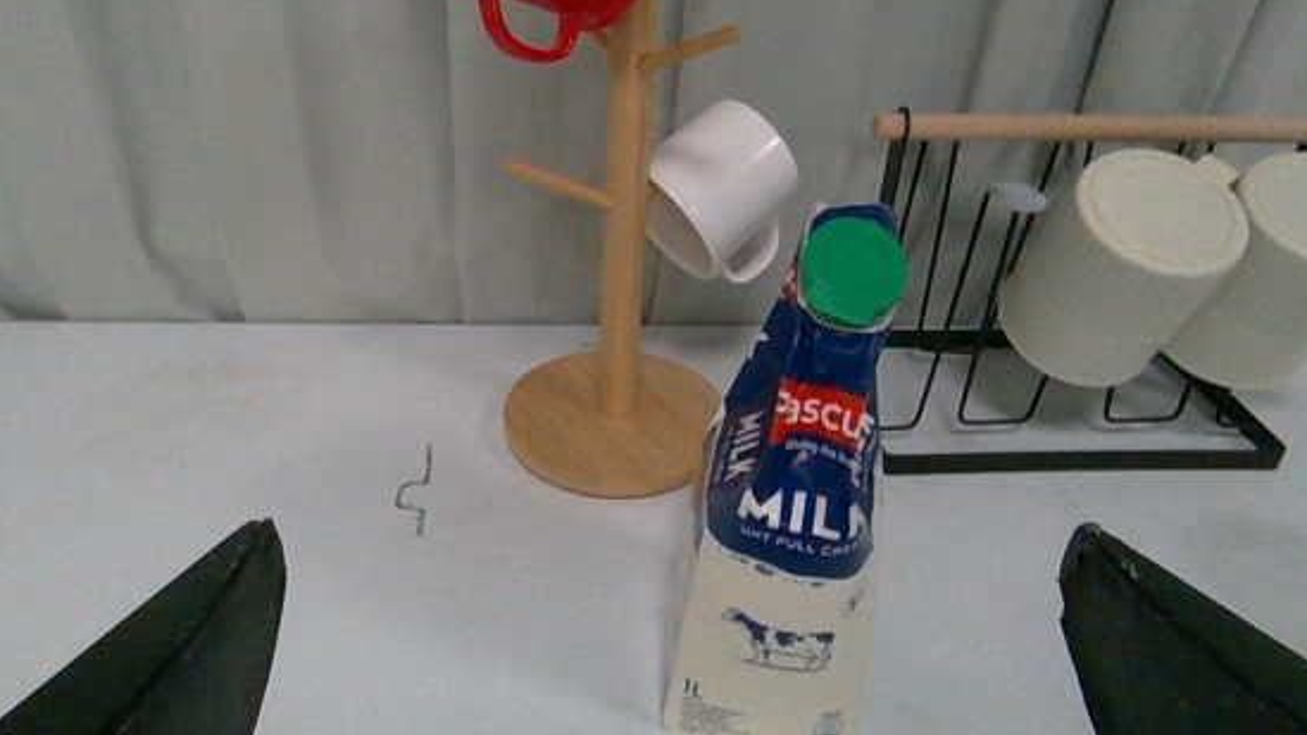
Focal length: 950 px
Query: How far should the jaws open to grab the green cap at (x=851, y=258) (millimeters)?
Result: Probably around 30 millimeters.
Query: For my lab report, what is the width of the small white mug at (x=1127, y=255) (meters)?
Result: Around 0.076 meters across.
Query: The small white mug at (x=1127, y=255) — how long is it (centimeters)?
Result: 12.6 centimeters end to end.
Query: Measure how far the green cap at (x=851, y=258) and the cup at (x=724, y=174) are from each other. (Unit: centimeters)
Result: Looks like 20.3 centimeters.
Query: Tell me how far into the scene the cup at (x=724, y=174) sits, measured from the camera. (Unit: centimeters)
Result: 46.5 centimeters.
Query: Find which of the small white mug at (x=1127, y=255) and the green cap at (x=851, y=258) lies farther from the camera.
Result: My answer is the small white mug.
